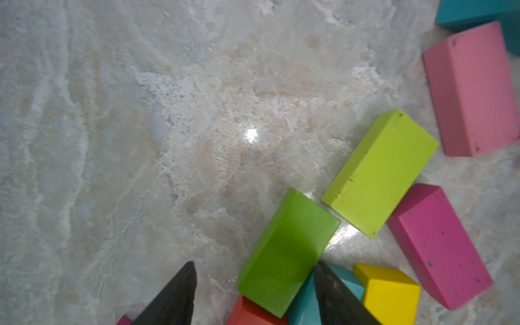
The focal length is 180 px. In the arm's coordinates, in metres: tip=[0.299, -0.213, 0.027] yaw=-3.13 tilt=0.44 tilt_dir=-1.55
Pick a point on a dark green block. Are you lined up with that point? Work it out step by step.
Dark green block: pixel (286, 253)
Where the gripper would land: (256, 264)
Gap right in the image ≈ 0.016 m
Gap up in the image ≈ 0.005 m
Image right, in the arm's axes = (cos(yaw), sin(yaw)) = (cos(-3.13), sin(-3.13)) = (-1.000, -0.012)
Image up, in the arm's axes = (-sin(yaw), cos(yaw)) = (0.012, -1.000)
Move = gap right · image right + gap up · image up = 0.016 · (-1.000, -0.012) + 0.005 · (0.012, -1.000) = (-0.016, -0.005) m
Target = tip + move = (0.299, -0.213) + (-0.016, -0.005) = (0.283, -0.218) m
Distance to move = √((-0.016)² + (-0.005)²) = 0.017 m
Lined up (within 0.02 m)? 0.017 < 0.02, so yes
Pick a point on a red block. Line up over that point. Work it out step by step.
Red block: pixel (250, 312)
Where the gripper would land: (256, 264)
Gap right in the image ≈ -0.003 m
Gap up in the image ≈ -0.026 m
Image right, in the arm's axes = (cos(yaw), sin(yaw)) = (cos(-3.13), sin(-3.13)) = (-1.000, -0.012)
Image up, in the arm's axes = (-sin(yaw), cos(yaw)) = (0.012, -1.000)
Move = gap right · image right + gap up · image up = -0.003 · (-1.000, -0.012) + (-0.026) · (0.012, -1.000) = (0.003, 0.026) m
Target = tip + move = (0.299, -0.213) + (0.003, 0.026) = (0.302, -0.187) m
Distance to move = √(0.003² + 0.026²) = 0.026 m
Lined up already (within 0.02 m)? 0.026 ≥ 0.02, so no
